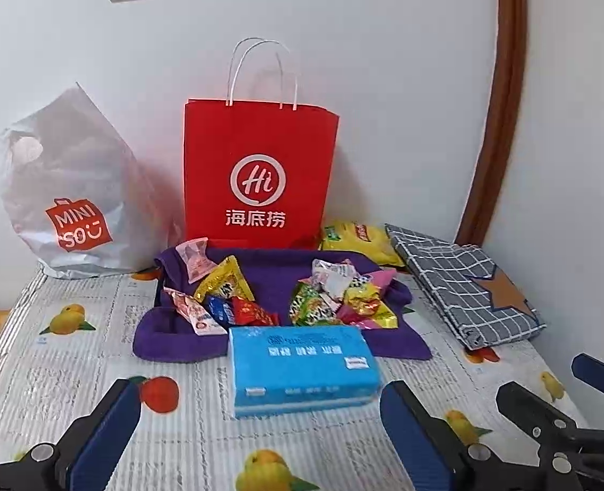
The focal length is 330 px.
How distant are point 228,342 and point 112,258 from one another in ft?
0.82

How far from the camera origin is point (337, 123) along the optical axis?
477mm

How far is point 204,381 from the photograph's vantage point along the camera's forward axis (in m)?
0.34

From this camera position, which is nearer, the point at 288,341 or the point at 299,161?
the point at 288,341

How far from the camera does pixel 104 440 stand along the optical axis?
0.221 feet

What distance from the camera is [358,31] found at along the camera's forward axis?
1.756 feet

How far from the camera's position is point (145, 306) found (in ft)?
1.40

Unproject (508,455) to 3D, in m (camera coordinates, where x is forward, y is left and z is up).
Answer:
(0.287, -0.271, -0.242)

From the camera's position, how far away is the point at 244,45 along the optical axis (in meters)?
0.50

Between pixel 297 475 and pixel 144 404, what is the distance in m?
0.18

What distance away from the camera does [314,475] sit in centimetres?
25.7

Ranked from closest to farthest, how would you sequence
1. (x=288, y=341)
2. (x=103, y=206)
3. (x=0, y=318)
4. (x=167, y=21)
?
(x=288, y=341) < (x=103, y=206) < (x=167, y=21) < (x=0, y=318)

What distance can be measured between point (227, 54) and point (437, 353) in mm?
594

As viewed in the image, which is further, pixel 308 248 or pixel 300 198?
pixel 308 248

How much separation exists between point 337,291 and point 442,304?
0.21 metres

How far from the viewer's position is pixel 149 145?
53.5 centimetres

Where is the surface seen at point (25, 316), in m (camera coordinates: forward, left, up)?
(0.350, 0.405, -0.091)

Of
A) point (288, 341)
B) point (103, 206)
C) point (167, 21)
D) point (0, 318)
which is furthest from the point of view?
point (0, 318)

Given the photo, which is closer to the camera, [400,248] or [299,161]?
[299,161]

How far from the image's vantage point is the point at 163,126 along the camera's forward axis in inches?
20.76

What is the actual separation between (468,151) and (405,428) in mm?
790

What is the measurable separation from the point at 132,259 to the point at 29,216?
0.626ft

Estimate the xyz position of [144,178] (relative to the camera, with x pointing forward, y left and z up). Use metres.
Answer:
(0.473, 0.244, 0.113)
